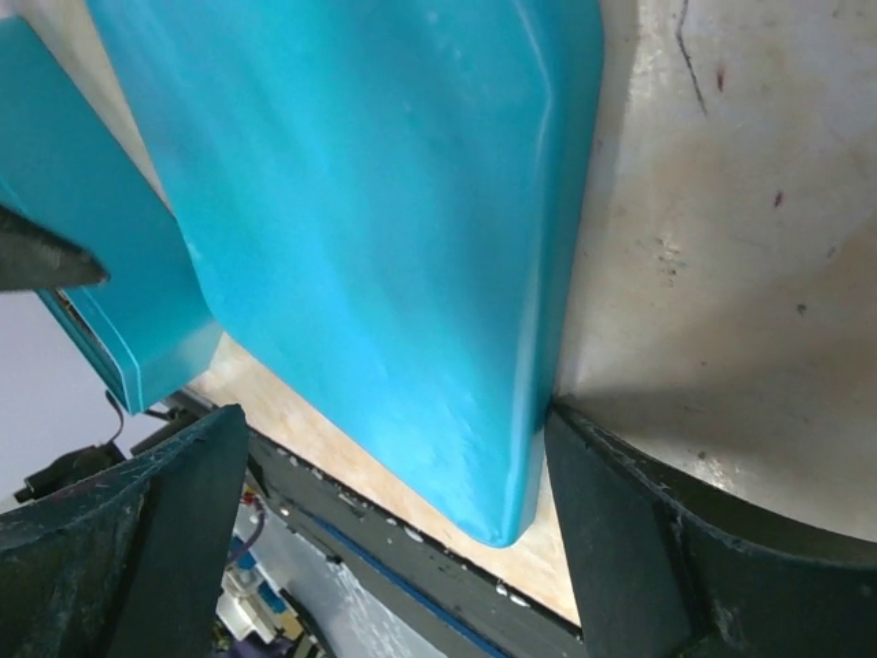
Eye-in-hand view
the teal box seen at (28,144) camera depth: 26 cm
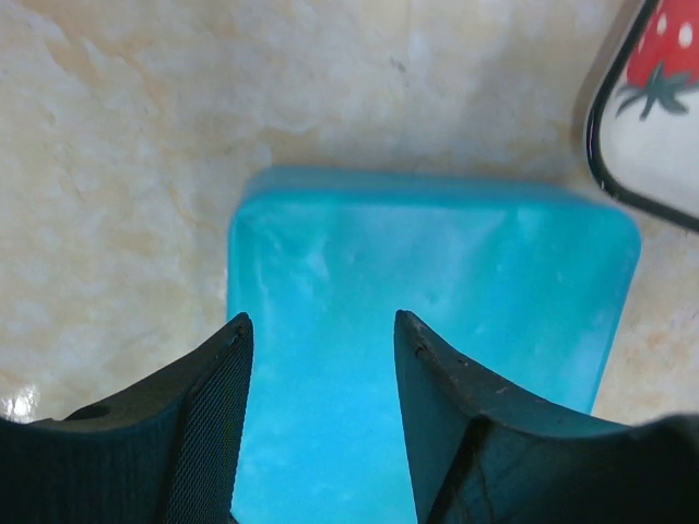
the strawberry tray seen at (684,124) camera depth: 25 cm
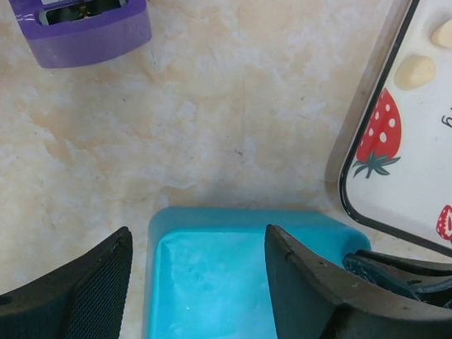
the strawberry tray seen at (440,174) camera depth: 37 cm
